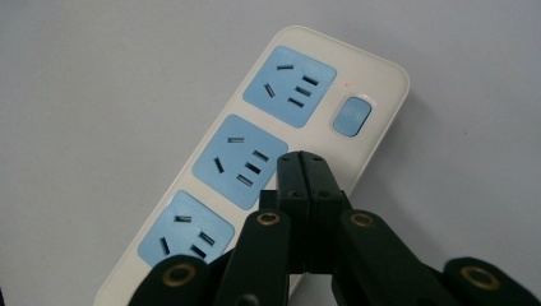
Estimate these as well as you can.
1. What does the blue switch seen at [355, 110] measure lengthwise? Measure in centimeters. Answer in JSON.
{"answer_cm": 1.7}
2. Not the length, the width: how wide is the blue switch seen at [355, 110]? Measure in centimeters. Answer in JSON.
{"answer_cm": 1.1}
3. Give me the depth of the power strip seen at [318, 98]. Measure in centimeters. Answer in JSON.
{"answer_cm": 12.5}
4. What's the distance to the blue switch seen at [355, 110] from the camera position? Measure in centimeters. Answer in JSON.
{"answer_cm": 12.0}
